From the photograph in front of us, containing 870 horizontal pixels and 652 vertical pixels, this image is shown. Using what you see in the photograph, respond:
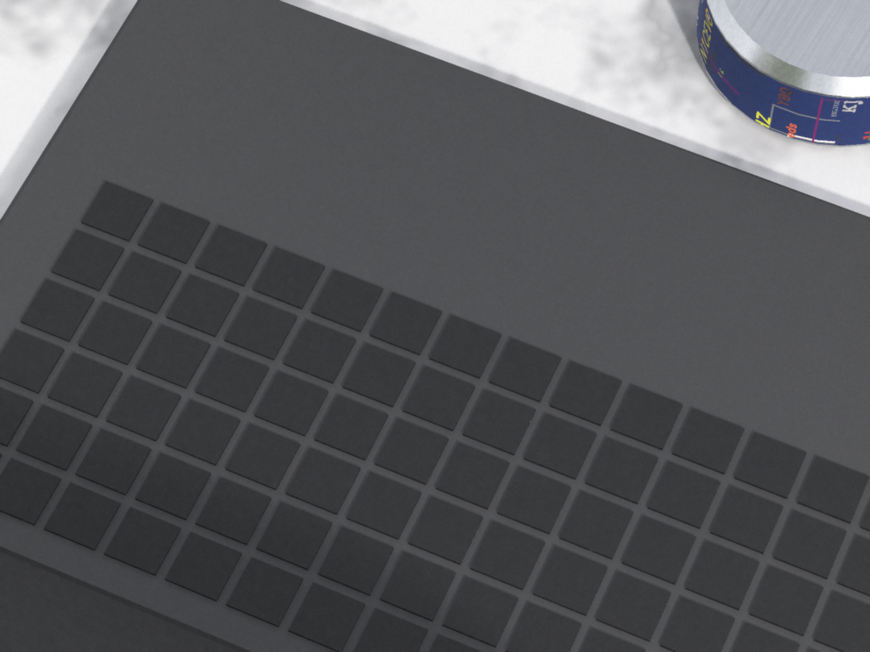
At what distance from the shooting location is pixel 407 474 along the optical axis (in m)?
0.810

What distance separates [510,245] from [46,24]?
6.75 inches

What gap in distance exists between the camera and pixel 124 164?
2.835 feet

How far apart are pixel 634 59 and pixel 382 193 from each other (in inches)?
3.91

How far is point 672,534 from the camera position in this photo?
2.628 ft

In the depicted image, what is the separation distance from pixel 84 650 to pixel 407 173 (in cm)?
21.7

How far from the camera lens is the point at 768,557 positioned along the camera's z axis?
2.620 ft

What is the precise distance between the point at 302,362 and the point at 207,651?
0.105 meters

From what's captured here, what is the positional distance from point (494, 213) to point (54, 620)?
20.4 cm

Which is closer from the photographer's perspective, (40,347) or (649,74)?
(40,347)

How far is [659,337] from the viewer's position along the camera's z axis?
32.87 inches

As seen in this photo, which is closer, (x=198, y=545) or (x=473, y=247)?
(x=198, y=545)

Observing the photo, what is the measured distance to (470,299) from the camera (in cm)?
84.1

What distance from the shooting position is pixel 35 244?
0.849m

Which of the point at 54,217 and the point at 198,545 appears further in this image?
the point at 54,217

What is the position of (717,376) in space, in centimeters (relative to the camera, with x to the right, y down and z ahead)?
(8.2, 1.5, 82.8)

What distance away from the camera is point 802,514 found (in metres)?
0.804

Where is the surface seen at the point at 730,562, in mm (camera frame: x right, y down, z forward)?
(82, 66, 797)

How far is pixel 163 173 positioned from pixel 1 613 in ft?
0.636

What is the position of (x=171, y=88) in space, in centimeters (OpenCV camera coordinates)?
(-8.1, -7.3, 87.9)

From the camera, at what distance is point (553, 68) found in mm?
899
